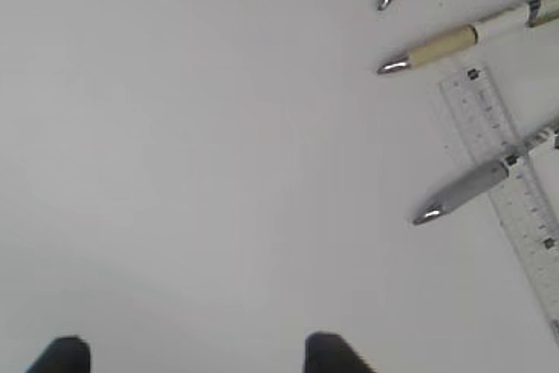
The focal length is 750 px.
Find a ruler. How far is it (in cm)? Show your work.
Position in the image: (481, 118)
Endpoints: (499, 216), (546, 194)
Span in the image = sqrt((546 - 499)^2 + (216 - 194)^2) = 52 px
True span: about 2.8 cm
Depth = focal length * true span / span in the image = 750 * 2.8 / 52 = 40.4 cm
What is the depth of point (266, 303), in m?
0.388
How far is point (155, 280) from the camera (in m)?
0.382
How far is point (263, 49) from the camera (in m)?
0.393
